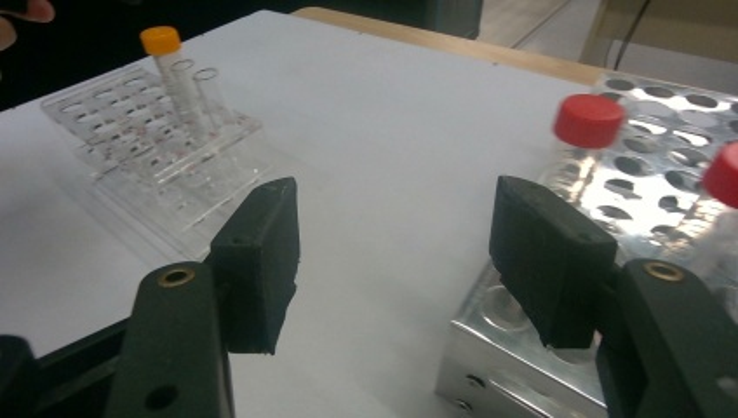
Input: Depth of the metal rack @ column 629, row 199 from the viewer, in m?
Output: about 0.182 meters
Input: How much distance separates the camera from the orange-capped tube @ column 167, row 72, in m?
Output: about 0.239 meters
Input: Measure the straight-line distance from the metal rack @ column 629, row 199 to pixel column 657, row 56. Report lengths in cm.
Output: about 238.1 centimeters
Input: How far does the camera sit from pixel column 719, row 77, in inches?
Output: about 70.2 inches
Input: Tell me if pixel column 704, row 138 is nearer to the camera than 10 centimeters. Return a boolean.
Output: false
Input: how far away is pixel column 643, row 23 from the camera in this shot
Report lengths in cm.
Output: about 124.9 centimeters
